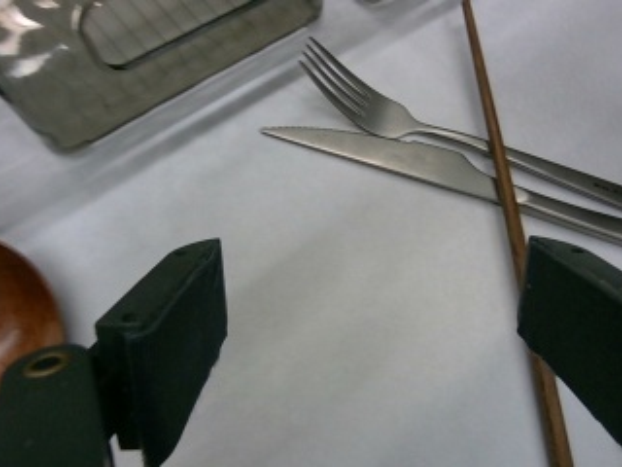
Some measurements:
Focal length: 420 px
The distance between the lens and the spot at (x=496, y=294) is 18 cm.
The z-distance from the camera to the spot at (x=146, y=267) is 17 cm.
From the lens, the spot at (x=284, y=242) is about 18 cm away.
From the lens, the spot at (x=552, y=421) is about 16 cm away.
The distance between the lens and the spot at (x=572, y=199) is 20 cm.
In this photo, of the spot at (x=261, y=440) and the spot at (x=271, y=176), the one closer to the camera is the spot at (x=261, y=440).
